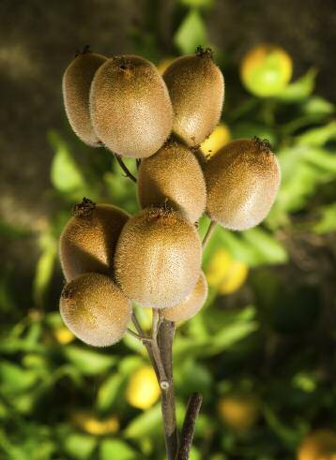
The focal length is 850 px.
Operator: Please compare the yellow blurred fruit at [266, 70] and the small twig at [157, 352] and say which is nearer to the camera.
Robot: The small twig
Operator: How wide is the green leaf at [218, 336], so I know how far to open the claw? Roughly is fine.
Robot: 4cm
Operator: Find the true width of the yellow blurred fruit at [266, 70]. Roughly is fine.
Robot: 6cm
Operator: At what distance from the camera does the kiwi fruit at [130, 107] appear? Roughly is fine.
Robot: 49cm
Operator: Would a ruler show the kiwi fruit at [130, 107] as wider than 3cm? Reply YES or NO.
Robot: YES
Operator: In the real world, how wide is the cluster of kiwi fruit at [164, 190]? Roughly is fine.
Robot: 12cm
